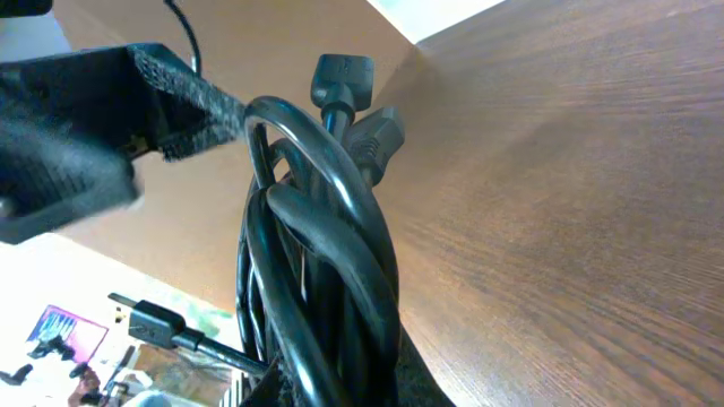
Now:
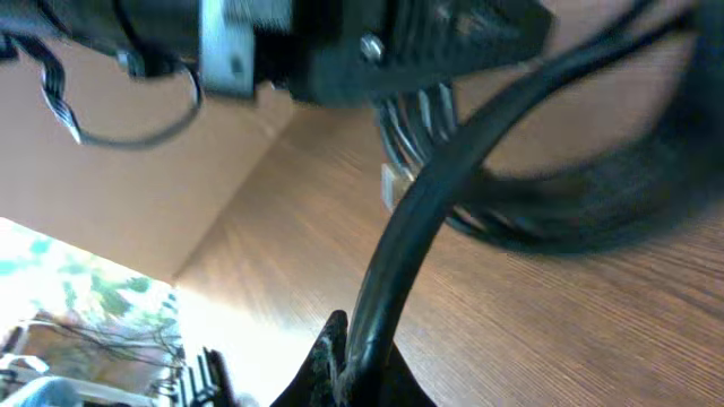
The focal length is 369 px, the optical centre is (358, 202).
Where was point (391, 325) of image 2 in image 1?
on the gripper
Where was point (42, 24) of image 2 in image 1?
moved
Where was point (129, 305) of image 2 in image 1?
[217, 330]
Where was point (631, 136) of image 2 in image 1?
[585, 177]
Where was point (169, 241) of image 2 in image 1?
[229, 274]
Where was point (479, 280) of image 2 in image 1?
[444, 321]
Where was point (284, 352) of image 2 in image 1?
hidden
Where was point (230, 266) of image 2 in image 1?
hidden
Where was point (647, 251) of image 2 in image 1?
[579, 297]
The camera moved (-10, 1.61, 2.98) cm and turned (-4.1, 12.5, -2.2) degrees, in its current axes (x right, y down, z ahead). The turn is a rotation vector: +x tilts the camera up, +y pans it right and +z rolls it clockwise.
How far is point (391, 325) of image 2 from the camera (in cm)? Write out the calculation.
Match in image 1: it moves with the camera, so can't triangulate
Depth by eye ≈ 7.7 cm
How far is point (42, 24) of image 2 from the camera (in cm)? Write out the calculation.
Match in image 1: it moved, so can't triangulate
Depth by eye ≈ 11.3 cm
